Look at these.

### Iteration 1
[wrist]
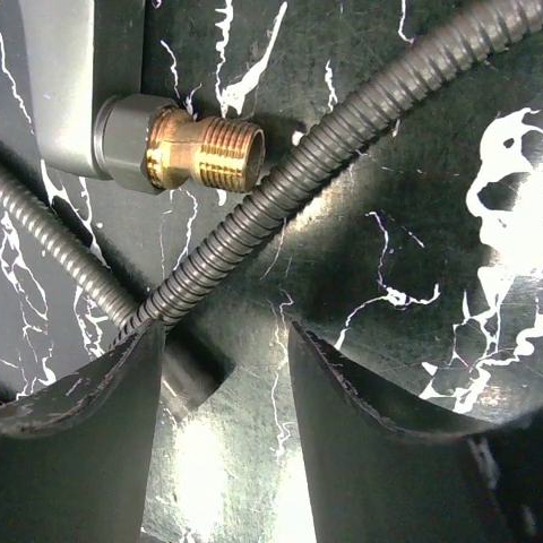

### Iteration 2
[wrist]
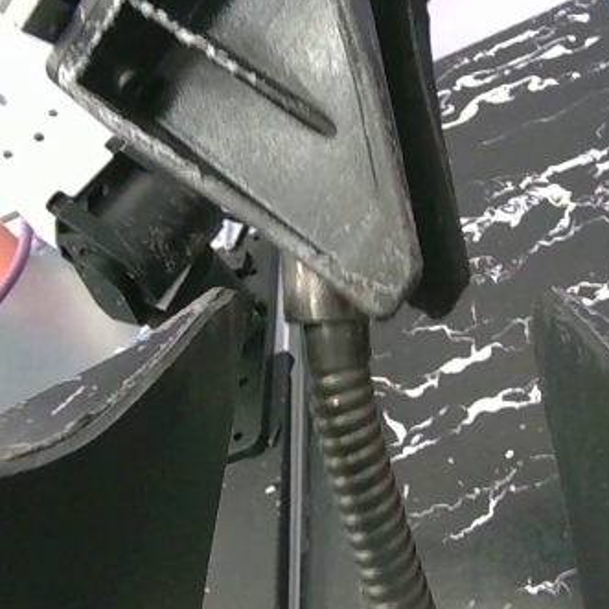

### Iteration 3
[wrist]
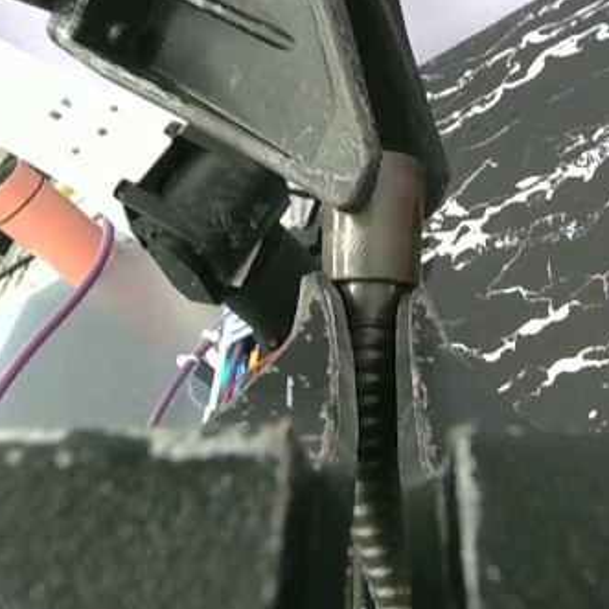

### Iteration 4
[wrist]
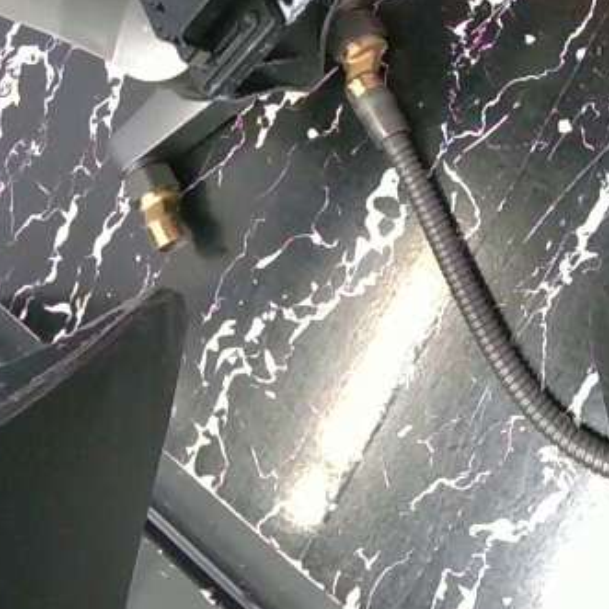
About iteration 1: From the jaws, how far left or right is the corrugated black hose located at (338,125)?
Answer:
It's 3.2 centimeters to the right.
